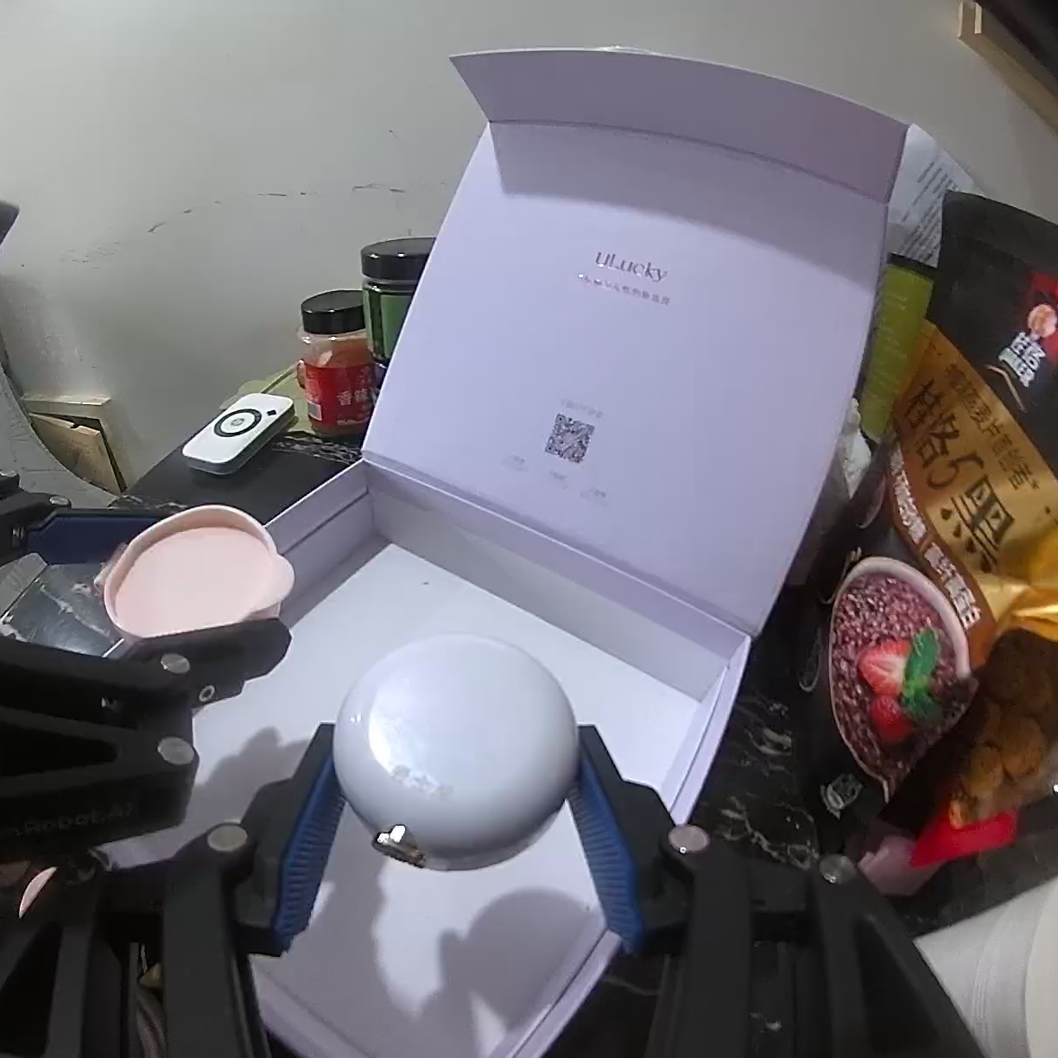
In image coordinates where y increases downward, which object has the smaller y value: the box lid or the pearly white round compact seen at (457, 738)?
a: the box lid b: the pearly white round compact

a

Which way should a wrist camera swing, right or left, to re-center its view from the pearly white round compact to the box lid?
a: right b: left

a

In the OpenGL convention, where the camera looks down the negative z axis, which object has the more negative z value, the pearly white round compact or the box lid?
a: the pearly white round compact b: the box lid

b

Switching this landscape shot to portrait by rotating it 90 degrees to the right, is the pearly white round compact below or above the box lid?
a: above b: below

a

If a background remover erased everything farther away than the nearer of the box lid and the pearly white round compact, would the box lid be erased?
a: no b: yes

b

